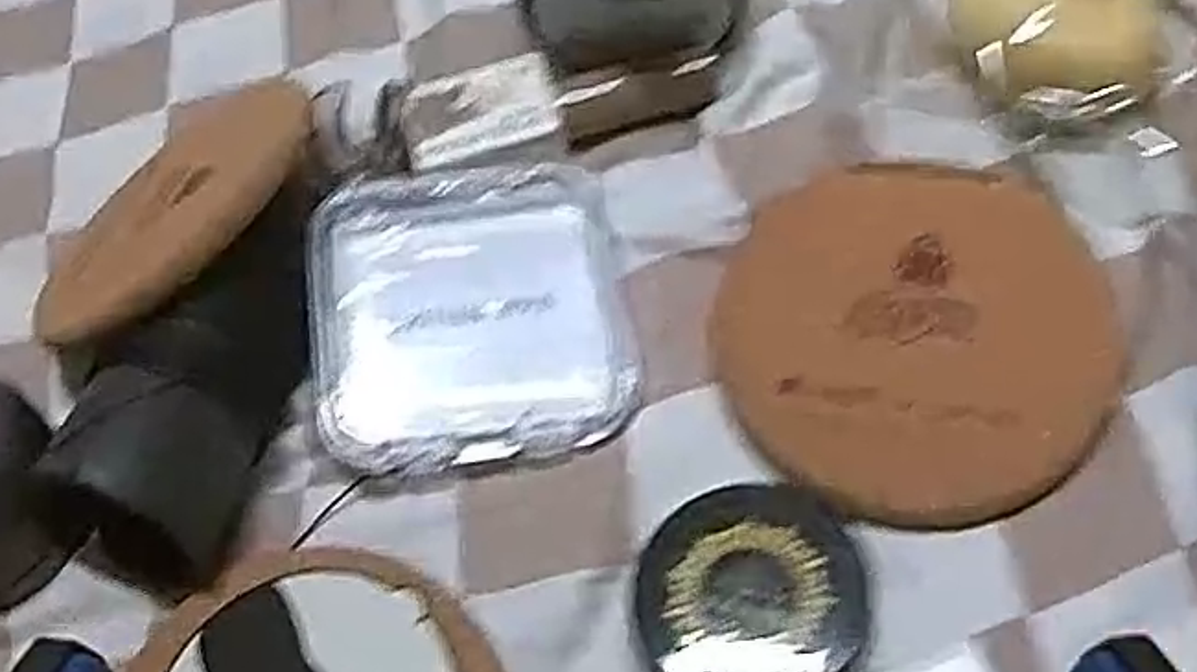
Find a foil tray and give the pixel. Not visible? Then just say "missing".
(466, 315)
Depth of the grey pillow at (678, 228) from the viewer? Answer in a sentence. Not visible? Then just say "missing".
missing
